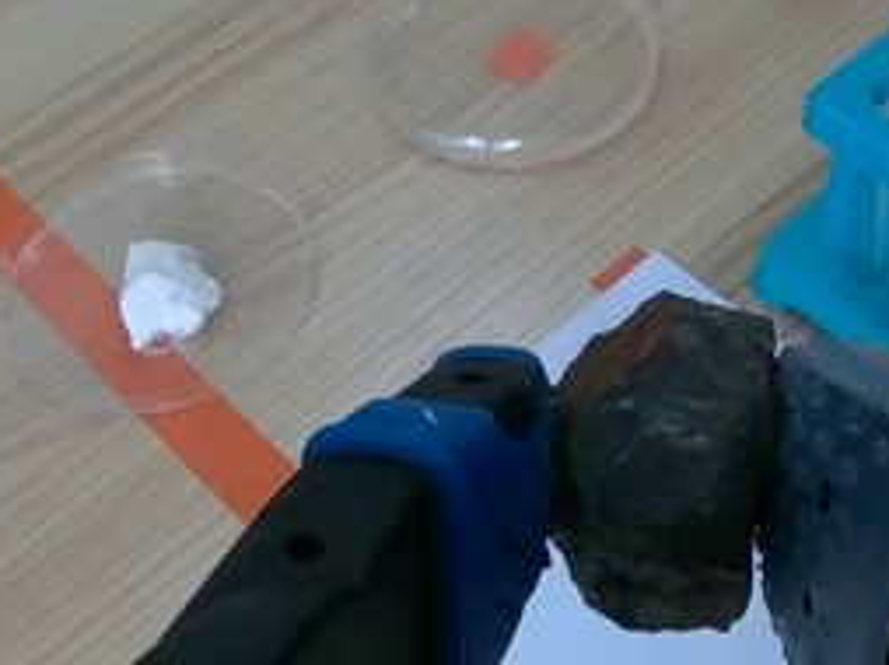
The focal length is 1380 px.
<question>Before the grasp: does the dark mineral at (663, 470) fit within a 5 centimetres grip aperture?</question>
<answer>yes</answer>
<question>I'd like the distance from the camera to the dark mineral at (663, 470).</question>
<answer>approx. 13.6 centimetres</answer>
